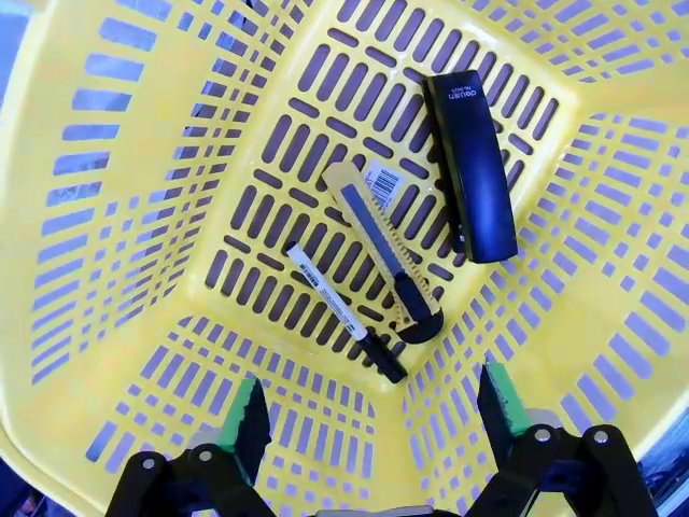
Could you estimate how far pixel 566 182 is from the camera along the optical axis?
215mm

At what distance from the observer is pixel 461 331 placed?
0.260 m

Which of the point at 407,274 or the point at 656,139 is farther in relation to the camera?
the point at 407,274

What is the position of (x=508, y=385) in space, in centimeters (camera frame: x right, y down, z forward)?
(5.8, 4.3, 12.3)

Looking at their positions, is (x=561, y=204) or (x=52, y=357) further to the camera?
(x=561, y=204)

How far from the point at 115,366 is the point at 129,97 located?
0.157 meters

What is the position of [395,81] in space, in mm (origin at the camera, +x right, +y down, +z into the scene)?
(34, -115, 229)

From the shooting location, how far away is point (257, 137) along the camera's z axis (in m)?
0.243

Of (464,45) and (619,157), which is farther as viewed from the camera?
(464,45)

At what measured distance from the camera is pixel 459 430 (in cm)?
21.2

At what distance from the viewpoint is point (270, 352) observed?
28.3 centimetres

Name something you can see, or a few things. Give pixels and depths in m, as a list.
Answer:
- dark stapler-like case (469, 164): 0.201 m
- utility knife (384, 255): 0.254 m
- marker (346, 313): 0.273 m

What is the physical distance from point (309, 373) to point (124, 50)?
0.809 feet

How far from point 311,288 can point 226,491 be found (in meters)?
0.199

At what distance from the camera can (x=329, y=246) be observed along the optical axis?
269mm

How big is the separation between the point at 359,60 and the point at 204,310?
209 mm

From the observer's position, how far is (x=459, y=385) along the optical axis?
0.769ft

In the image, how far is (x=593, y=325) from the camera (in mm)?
157
